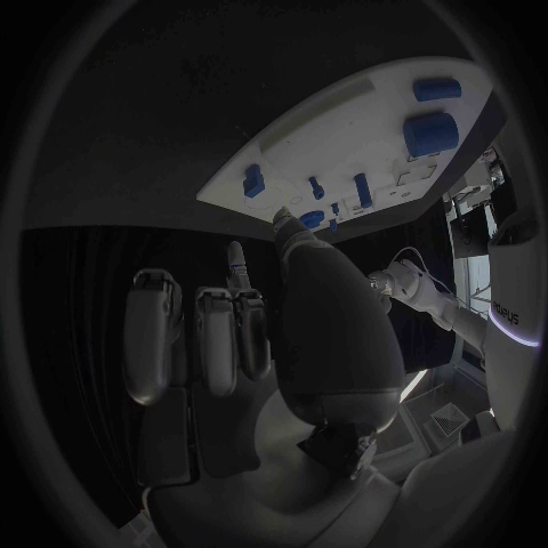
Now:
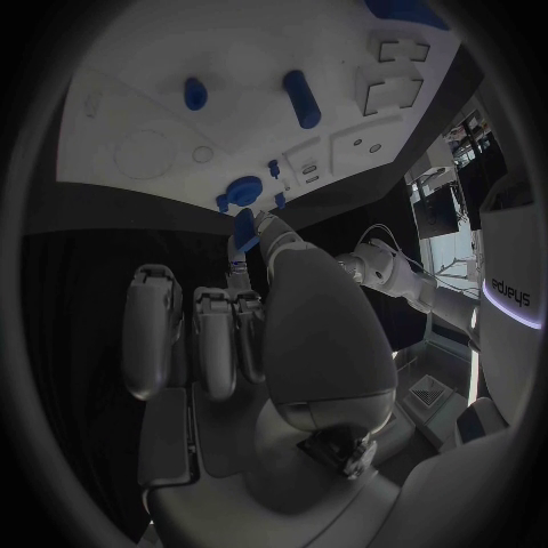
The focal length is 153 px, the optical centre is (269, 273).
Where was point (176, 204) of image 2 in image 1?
[263, 222]
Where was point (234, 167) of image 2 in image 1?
[311, 206]
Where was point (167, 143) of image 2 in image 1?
[280, 193]
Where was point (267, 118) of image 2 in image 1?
[341, 189]
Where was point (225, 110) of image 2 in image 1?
[322, 187]
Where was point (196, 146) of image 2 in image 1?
[295, 196]
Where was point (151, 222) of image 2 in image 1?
[240, 231]
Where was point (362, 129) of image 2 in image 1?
[396, 186]
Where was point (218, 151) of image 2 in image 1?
[306, 198]
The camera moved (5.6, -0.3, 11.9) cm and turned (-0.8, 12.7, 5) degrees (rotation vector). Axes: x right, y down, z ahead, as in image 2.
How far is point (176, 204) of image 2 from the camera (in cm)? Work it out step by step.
Match in image 1: (263, 222)
Lens distortion: too large to triangulate
Depth ≈ 21.5 cm
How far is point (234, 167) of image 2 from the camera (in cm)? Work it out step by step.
Match in image 1: (311, 206)
Lens distortion: too large to triangulate
Depth ≈ 18.5 cm
